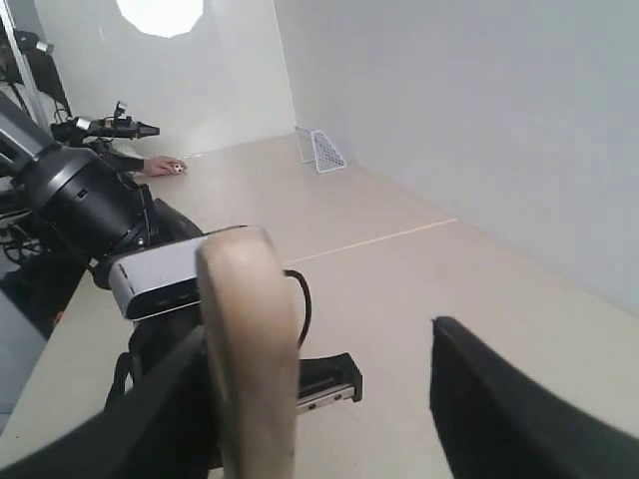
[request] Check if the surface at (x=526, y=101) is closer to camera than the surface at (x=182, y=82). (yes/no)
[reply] yes
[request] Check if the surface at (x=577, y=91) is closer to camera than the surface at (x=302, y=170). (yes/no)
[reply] yes
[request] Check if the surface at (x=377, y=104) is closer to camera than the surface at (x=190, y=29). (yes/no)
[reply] yes
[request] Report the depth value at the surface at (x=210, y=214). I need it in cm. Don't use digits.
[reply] one hundred twenty-one centimetres
